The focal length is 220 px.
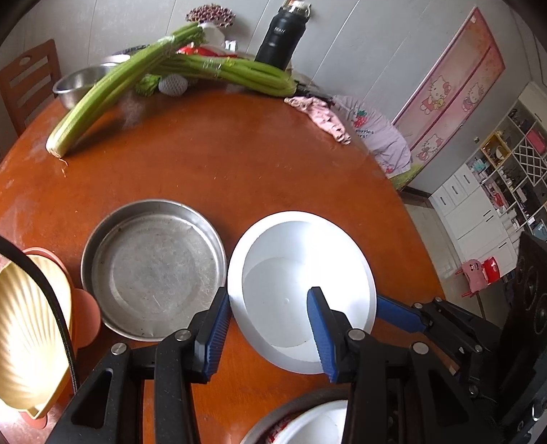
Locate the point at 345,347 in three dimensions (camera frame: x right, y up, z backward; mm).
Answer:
(27, -47, -70)

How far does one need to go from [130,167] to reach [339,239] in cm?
26.2

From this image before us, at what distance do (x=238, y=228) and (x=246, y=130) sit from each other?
0.22m

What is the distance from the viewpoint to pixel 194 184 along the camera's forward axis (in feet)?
0.86

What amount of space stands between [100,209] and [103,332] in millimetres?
136

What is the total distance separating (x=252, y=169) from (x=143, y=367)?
0.29 meters

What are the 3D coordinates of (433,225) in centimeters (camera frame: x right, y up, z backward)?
(198.1, -1.7, -223.1)

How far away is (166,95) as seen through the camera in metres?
0.37

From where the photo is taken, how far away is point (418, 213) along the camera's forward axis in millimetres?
2224

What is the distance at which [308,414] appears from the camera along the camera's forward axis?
105 millimetres

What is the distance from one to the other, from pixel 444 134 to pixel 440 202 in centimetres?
124.2

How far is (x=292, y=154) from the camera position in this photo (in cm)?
38.1

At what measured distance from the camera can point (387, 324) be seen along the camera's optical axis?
0.789ft

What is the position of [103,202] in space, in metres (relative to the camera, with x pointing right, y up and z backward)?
(-0.195, 0.026, -0.199)

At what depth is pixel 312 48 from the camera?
33.95 inches

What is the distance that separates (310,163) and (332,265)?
10.09 inches

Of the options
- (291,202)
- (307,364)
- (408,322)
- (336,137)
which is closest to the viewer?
(307,364)

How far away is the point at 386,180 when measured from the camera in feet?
1.58

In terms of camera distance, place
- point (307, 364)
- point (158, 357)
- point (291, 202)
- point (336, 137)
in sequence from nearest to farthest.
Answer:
point (158, 357)
point (307, 364)
point (291, 202)
point (336, 137)

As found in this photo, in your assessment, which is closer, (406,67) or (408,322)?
(408,322)

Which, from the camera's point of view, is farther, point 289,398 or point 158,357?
point 289,398

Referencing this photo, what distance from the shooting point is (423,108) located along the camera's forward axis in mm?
1260

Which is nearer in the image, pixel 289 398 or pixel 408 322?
pixel 408 322
